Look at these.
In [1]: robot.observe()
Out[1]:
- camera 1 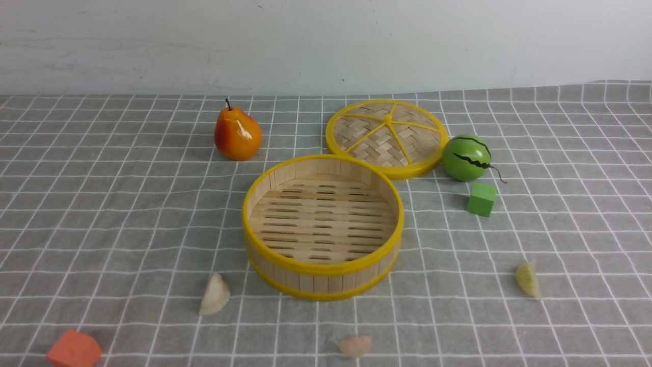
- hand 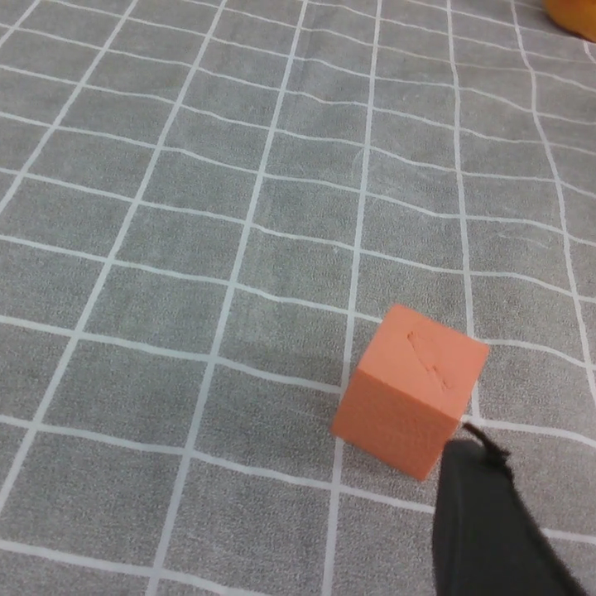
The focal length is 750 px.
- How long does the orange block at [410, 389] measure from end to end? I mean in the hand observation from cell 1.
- 0.048 m
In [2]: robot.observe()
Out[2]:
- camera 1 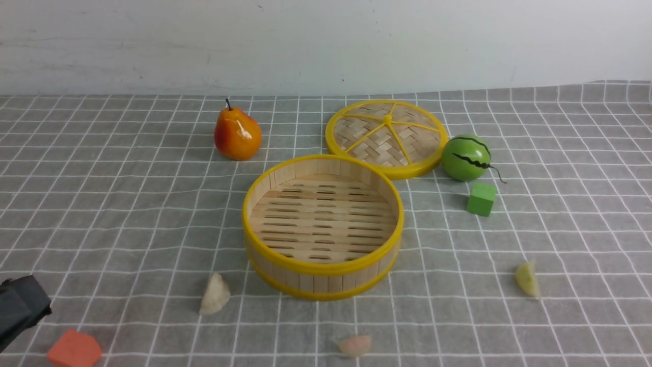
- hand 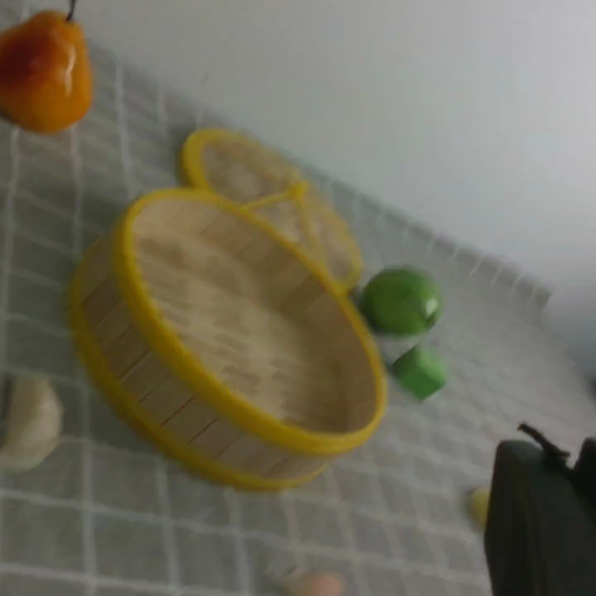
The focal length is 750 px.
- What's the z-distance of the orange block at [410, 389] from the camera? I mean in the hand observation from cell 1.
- 0.225 m
